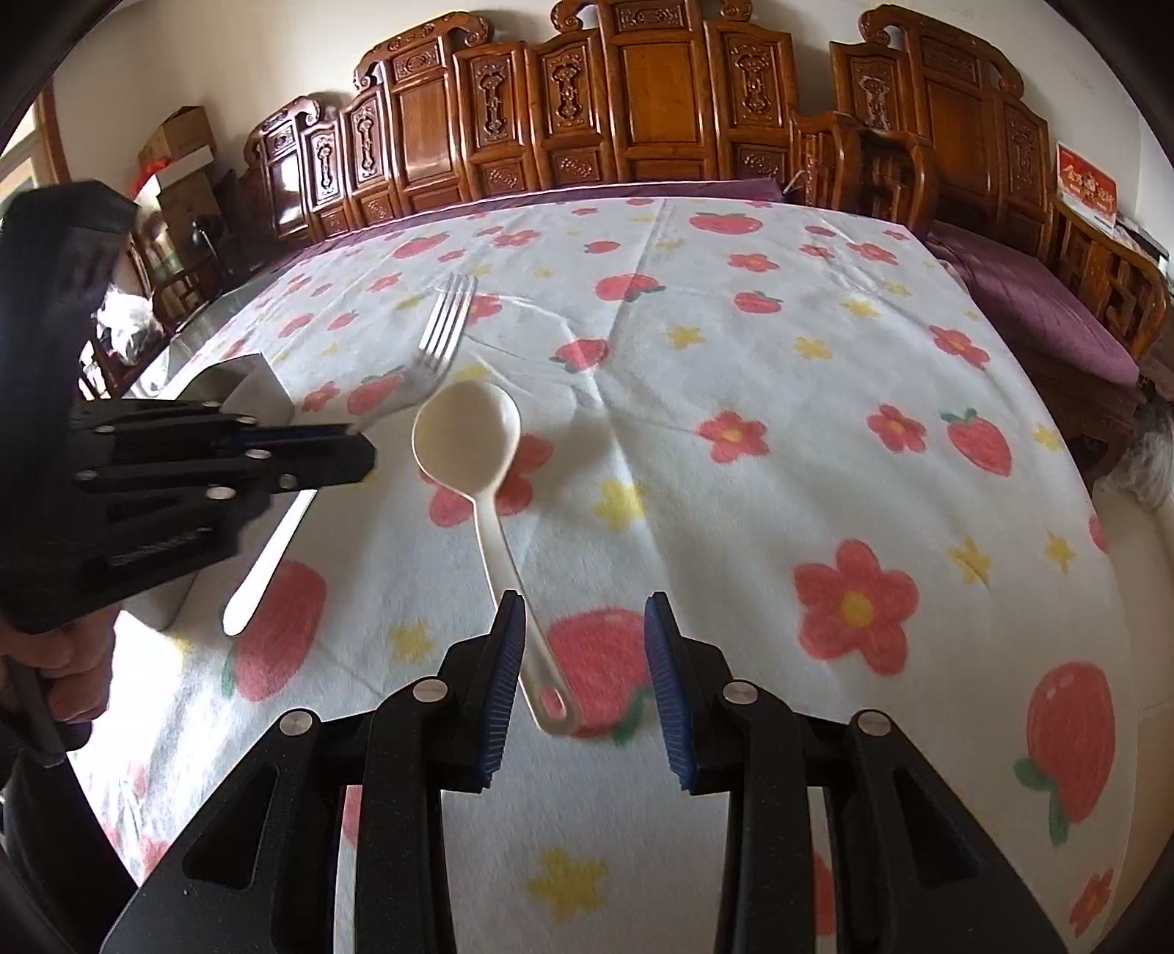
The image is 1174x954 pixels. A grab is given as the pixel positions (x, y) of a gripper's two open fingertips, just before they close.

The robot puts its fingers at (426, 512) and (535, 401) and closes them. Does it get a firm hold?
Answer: Yes

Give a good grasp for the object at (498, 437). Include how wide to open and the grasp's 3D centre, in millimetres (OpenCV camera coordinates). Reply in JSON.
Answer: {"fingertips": [[406, 480], [541, 415]], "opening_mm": 75, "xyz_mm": [-55, -24, 218]}

